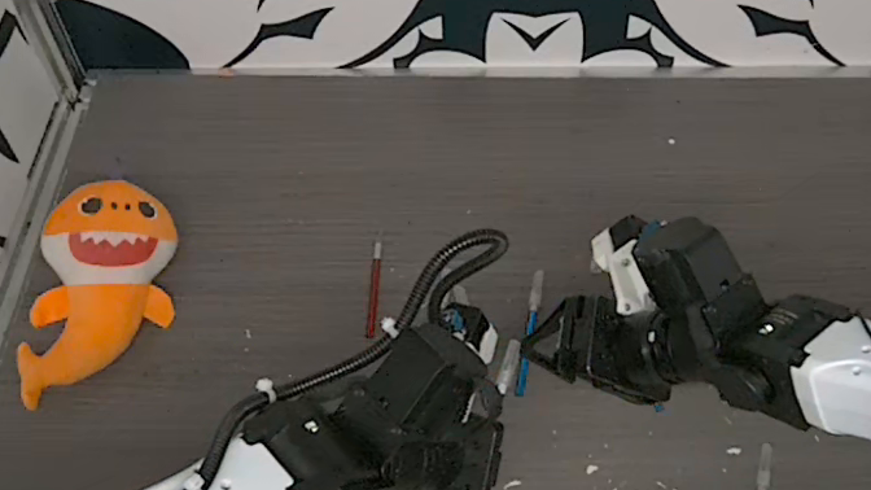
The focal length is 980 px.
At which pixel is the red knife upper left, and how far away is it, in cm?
(371, 293), 102.4 cm
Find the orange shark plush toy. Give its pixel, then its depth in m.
(106, 244), 0.971 m
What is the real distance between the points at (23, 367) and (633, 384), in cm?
57.8
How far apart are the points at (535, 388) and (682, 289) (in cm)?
31.9
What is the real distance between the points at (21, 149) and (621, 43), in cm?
74.6
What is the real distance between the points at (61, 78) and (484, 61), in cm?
53.6
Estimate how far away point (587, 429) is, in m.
0.934
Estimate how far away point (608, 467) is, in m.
0.914
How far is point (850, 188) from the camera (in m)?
1.123
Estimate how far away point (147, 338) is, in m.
0.991
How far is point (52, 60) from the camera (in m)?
1.217
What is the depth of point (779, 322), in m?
0.659
